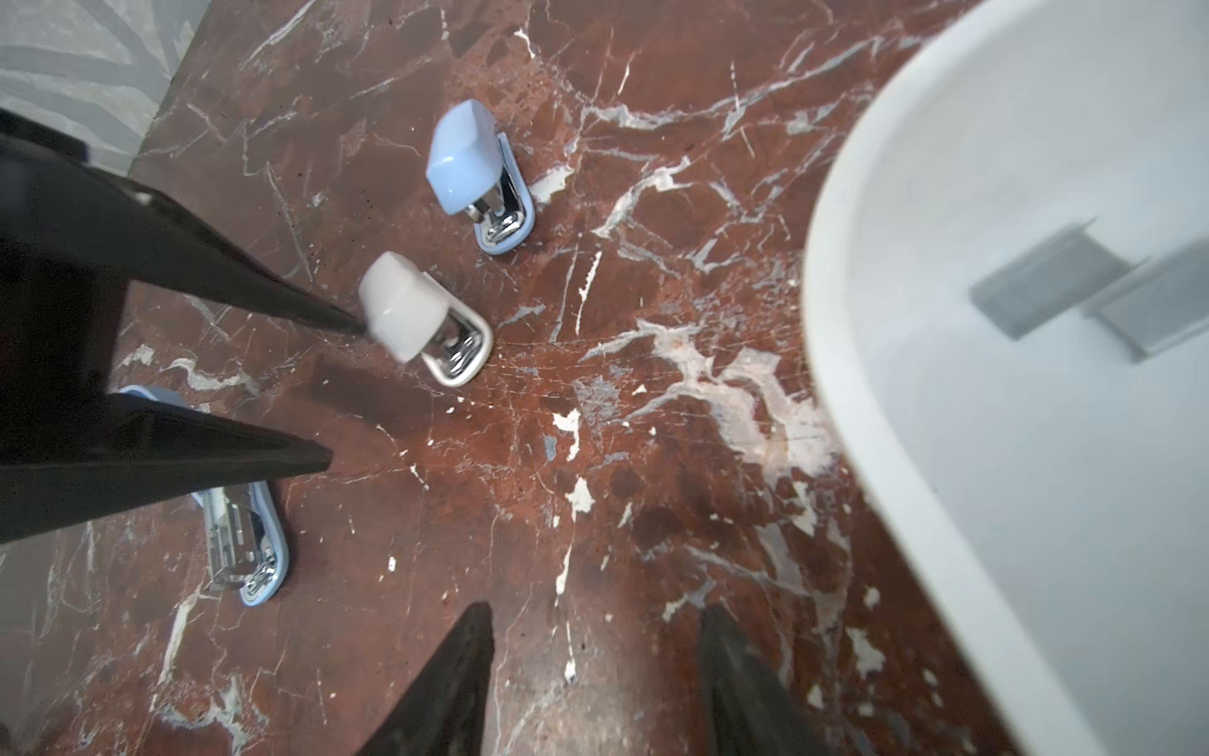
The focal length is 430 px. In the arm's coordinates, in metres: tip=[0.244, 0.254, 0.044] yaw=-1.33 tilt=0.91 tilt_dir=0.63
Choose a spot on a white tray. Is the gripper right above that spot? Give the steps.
White tray: pixel (851, 392)
Spot straight below the gripper: (636, 605)
Error right in the picture ≈ 0.056 m
Error up in the picture ≈ 0.034 m
Picture right, in the arm's axes = (cos(yaw), sin(yaw)) = (cos(-1.33), sin(-1.33)) = (0.238, -0.971)
Picture up, in the arm's axes = (-sin(yaw), cos(yaw)) = (0.971, 0.238)
Move = error right * picture right + error up * picture up = 0.056 * (0.238, -0.971) + 0.034 * (0.971, 0.238) = (0.046, -0.046) m
Goal = tip + move = (0.244, 0.254) + (0.046, -0.046) = (0.290, 0.208) m
Length of the move = sqrt(0.046^2 + (-0.046)^2) = 0.065 m
Lined up (within 0.02 m)? 0.065 >= 0.02, so no
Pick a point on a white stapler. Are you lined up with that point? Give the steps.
White stapler: pixel (419, 314)
Spot straight below the gripper: (636, 605)
Error right in the picture ≈ -0.062 m
Error up in the picture ≈ 0.087 m
Picture right, in the arm's axes = (cos(yaw), sin(yaw)) = (cos(-1.33), sin(-1.33)) = (0.238, -0.971)
Picture up, in the arm's axes = (-sin(yaw), cos(yaw)) = (0.971, 0.238)
Move = error right * picture right + error up * picture up = -0.062 * (0.238, -0.971) + 0.087 * (0.971, 0.238) = (0.070, 0.081) m
Goal = tip + move = (0.244, 0.254) + (0.070, 0.081) = (0.314, 0.335) m
Length of the move = sqrt(0.070^2 + 0.081^2) = 0.107 m
Lined up (within 0.02 m)? 0.107 >= 0.02, so no
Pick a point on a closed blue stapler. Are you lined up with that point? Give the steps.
Closed blue stapler: pixel (474, 171)
Spot straight below the gripper: (636, 605)
Error right in the picture ≈ -0.041 m
Error up in the picture ≈ 0.136 m
Picture right, in the arm's axes = (cos(yaw), sin(yaw)) = (cos(-1.33), sin(-1.33)) = (0.238, -0.971)
Picture up, in the arm's axes = (-sin(yaw), cos(yaw)) = (0.971, 0.238)
Move = error right * picture right + error up * picture up = -0.041 * (0.238, -0.971) + 0.136 * (0.971, 0.238) = (0.122, 0.072) m
Goal = tip + move = (0.244, 0.254) + (0.122, 0.072) = (0.366, 0.326) m
Length of the move = sqrt(0.122^2 + 0.072^2) = 0.142 m
Lined up (within 0.02 m)? 0.142 >= 0.02, so no
